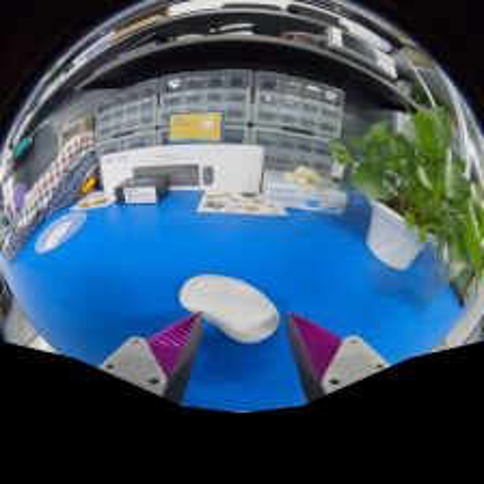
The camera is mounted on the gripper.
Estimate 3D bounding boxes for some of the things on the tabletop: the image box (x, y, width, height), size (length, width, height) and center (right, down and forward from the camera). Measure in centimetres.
white computer mouse: [179, 274, 100, 70]; [11.2, 5.7, 2.9]; [-1.5, 7.3, 20.4] cm

